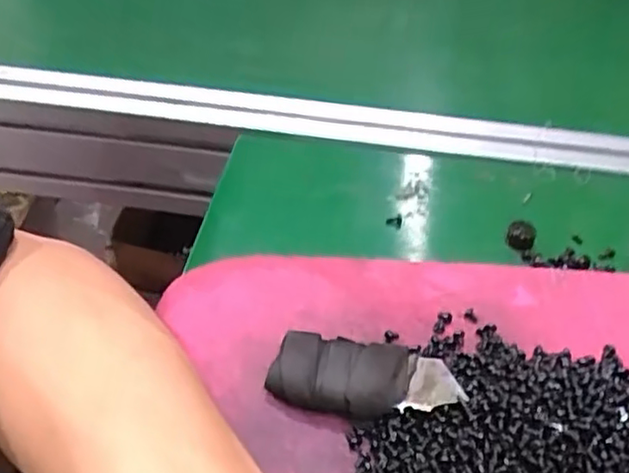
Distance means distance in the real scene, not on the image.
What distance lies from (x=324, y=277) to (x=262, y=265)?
0.100 feet

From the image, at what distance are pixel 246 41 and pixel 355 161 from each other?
15.0 centimetres

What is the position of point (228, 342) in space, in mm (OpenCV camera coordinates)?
(-37, 45, 282)

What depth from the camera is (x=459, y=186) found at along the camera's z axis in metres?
0.39

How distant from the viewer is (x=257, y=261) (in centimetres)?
31.8

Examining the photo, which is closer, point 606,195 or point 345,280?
point 345,280

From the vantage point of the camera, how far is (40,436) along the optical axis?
0.19 m

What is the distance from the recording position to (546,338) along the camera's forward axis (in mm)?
292

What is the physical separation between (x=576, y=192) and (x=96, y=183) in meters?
0.32

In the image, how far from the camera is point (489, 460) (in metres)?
0.23

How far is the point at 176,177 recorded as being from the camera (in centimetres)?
45.9

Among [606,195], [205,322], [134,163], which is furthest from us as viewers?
[134,163]

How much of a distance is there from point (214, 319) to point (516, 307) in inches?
5.43

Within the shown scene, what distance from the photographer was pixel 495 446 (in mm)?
232

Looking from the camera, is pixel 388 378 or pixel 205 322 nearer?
pixel 388 378

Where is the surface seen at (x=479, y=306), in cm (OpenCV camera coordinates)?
(7.5, 3.2, 30.1)

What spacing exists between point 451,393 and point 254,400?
7.7cm

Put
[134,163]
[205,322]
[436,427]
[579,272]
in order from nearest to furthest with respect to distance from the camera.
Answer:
1. [436,427]
2. [205,322]
3. [579,272]
4. [134,163]

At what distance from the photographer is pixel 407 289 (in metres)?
0.30

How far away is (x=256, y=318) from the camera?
0.957 ft

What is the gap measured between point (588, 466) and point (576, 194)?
18.6 centimetres

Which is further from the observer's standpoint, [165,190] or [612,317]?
[165,190]

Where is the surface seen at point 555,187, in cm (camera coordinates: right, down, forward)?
(13.8, -2.8, 37.7)
